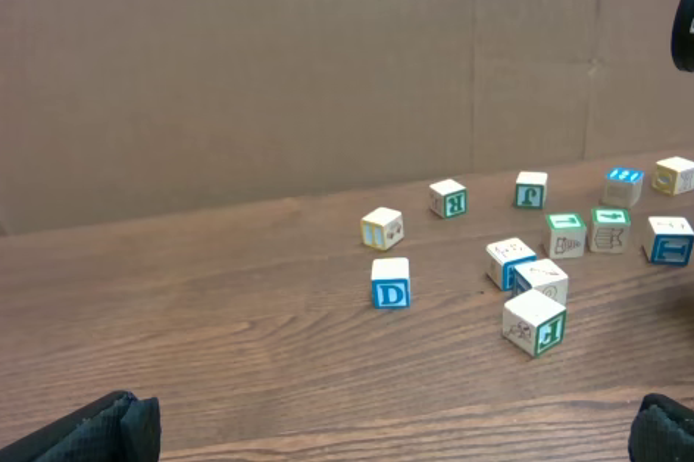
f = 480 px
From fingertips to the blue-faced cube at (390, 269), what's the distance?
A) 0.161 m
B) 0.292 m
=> B) 0.292 m
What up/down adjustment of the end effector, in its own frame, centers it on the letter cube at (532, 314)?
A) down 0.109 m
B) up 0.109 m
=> A) down 0.109 m
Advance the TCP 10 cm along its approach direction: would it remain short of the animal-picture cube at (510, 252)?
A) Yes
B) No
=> A) Yes
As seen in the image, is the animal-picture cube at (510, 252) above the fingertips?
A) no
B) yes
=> B) yes
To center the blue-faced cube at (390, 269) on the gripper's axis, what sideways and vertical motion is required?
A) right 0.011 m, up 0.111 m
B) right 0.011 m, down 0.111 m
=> B) right 0.011 m, down 0.111 m
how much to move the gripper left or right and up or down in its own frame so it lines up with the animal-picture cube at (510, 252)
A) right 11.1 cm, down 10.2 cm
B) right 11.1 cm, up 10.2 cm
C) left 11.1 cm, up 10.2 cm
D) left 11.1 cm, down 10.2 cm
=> A) right 11.1 cm, down 10.2 cm
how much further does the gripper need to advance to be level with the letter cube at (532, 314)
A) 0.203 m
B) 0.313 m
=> A) 0.203 m
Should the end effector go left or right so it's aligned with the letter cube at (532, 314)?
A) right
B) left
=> A) right
